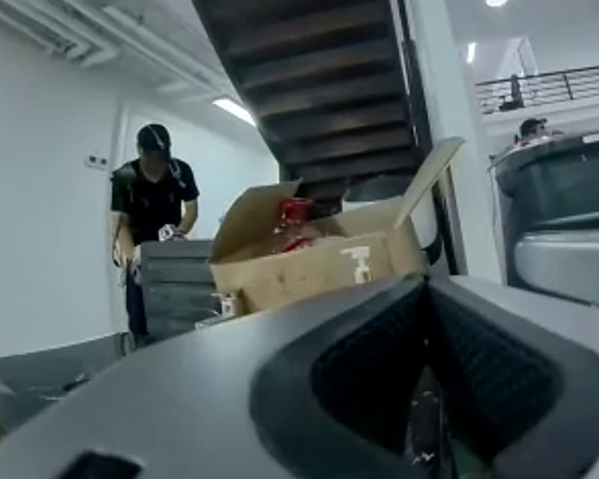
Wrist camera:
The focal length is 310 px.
the spot at column 434, row 84 depth estimate (feet)	3
estimated depth of the spot at column 302, row 133 (feet)	8
direct distance the spot at column 302, row 133–the spot at column 347, row 166 (feet)	2
nearer of the spot at column 263, row 51 and the spot at column 347, row 166	spot at column 263, row 51
depth reading for the spot at column 131, row 133 (feet)	9
farther from lens, the spot at column 282, row 217 or the spot at column 367, row 257	spot at column 282, row 217
